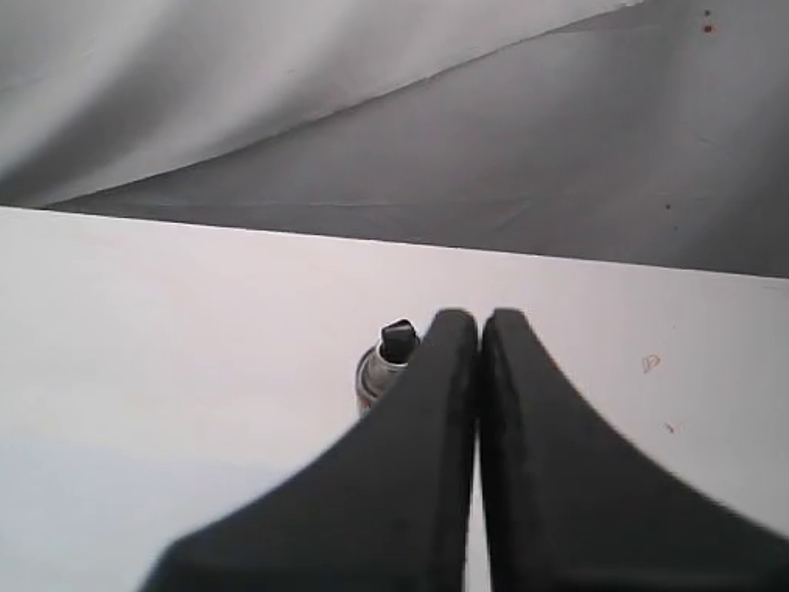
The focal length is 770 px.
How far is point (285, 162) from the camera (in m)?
1.113
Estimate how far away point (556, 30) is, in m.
0.942
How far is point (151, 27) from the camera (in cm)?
100.4
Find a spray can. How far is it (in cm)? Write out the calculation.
Pixel: (382, 365)
Endpoints: (357, 399), (412, 324)
Size in the image = √((412 − 357)² + (399 − 324)²) = 93 px
Actual size ≈ 5.6 cm
Distance from the camera = focal length × actual size ÷ size in the image = 770 × 5.6 ÷ 93 = 46.4 cm
